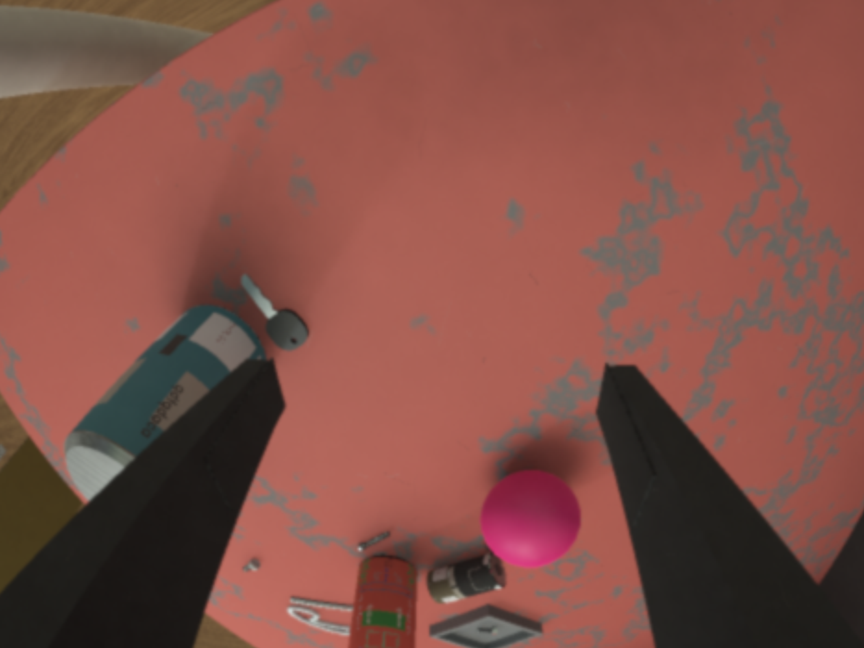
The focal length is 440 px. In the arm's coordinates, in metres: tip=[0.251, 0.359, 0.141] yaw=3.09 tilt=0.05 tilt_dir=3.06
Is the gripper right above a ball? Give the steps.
Ball: at (530, 519)
Going straight down, the gripper lands at: (442, 246)
Offset right in the image ≈ 0.048 m
Offset up in the image ≈ -0.148 m
Image right, in the arm's axes = (cos(yaw), sin(yaw)) = (cos(3.09), sin(3.09)) = (-0.999, 0.052)
Image up, in the arm's axes = (-sin(yaw), cos(yaw)) = (-0.052, -0.999)
Move = offset right × image right + offset up × image up = 0.048 × (-0.999, 0.052) + (-0.148) × (-0.052, -0.999) = (-0.040, 0.150) m
Target = tip + move = (0.251, 0.359) + (-0.040, 0.150) = (0.211, 0.509) m
Length of the move = √((-0.040)² + 0.150²) = 0.155 m
Lined up (within 0.02 m)? 0.155 ≥ 0.02, so no
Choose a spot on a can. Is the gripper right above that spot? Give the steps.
Can: at (158, 391)
Going straight down, the gripper lands at: (442, 246)
Offset right in the image ≈ -0.122 m
Offset up in the image ≈ -0.032 m
Image right, in the arm's axes = (cos(yaw), sin(yaw)) = (cos(3.09), sin(3.09)) = (-0.999, 0.052)
Image up, in the arm's axes = (-sin(yaw), cos(yaw)) = (-0.052, -0.999)
Move = offset right × image right + offset up × image up = -0.122 × (-0.999, 0.052) + (-0.032) × (-0.052, -0.999) = (0.124, 0.026) m
Target = tip + move = (0.251, 0.359) + (0.124, 0.026) = (0.375, 0.385) m
Length of the move = √(0.124² + 0.026²) = 0.127 m
Lined up (within 0.02 m)? 0.127 ≥ 0.02, so no
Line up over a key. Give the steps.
Key: at (280, 319)
Going straight down, the gripper lands at: (442, 246)
Offset right in the image ≈ -0.091 m
Offset up in the image ≈ -0.039 m
Image right, in the arm's axes = (cos(yaw), sin(yaw)) = (cos(3.09), sin(3.09)) = (-0.999, 0.052)
Image up, in the arm's axes = (-sin(yaw), cos(yaw)) = (-0.052, -0.999)
Move = offset right × image right + offset up × image up = -0.091 × (-0.999, 0.052) + (-0.039) × (-0.052, -0.999) = (0.093, 0.034) m
Target = tip + move = (0.251, 0.359) + (0.093, 0.034) = (0.344, 0.393) m
Length of the move = √(0.093² + 0.034²) = 0.099 m
Lined up already (within 0.02 m)? 0.099 ≥ 0.02, so no
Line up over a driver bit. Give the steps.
Driver bit: at (320, 604)
Going straight down, the gripper lands at: (442, 246)
Offset right in the image ≈ -0.144 m
Offset up in the image ≈ -0.382 m
Image right, in the arm's axes = (cos(yaw), sin(yaw)) = (cos(3.09), sin(3.09)) = (-0.999, 0.052)
Image up, in the arm's axes = (-sin(yaw), cos(yaw)) = (-0.052, -0.999)
Move = offset right × image right + offset up × image up = -0.144 × (-0.999, 0.052) + (-0.382) × (-0.052, -0.999) = (0.164, 0.374) m
Target = tip + move = (0.251, 0.359) + (0.164, 0.374) = (0.415, 0.733) m
Length of the move = √(0.164² + 0.374²) = 0.408 m
Lined up already (within 0.02 m)? 0.408 ≥ 0.02, so no
